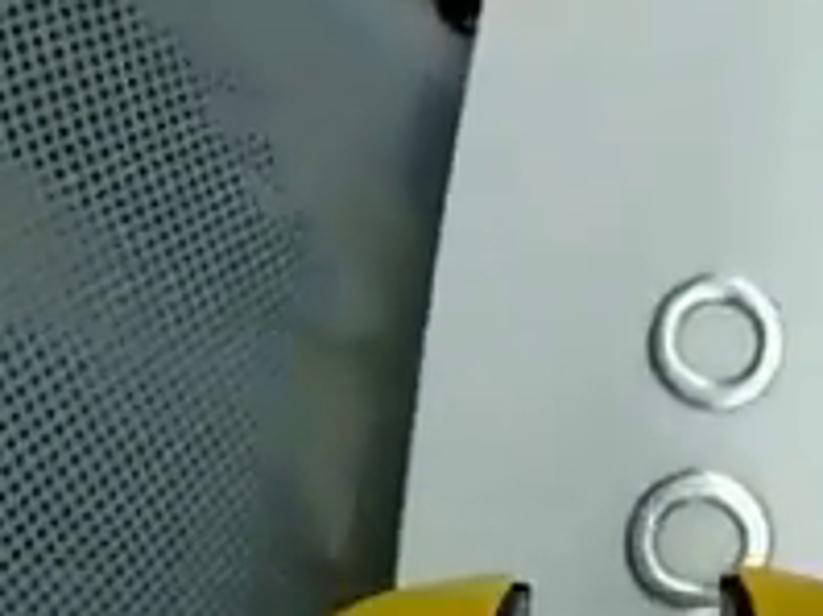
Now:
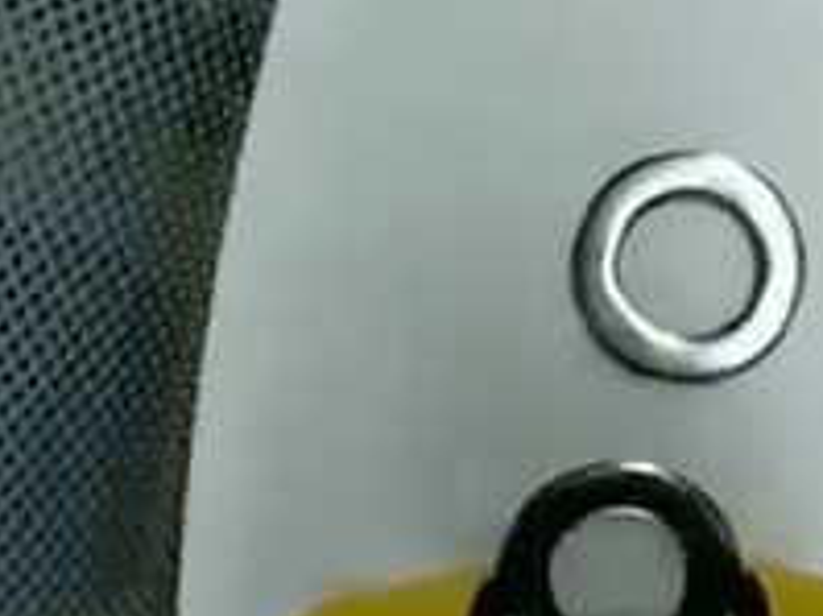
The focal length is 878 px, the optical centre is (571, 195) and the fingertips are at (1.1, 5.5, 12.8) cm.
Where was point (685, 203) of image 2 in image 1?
[713, 304]
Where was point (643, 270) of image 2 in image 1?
[690, 346]
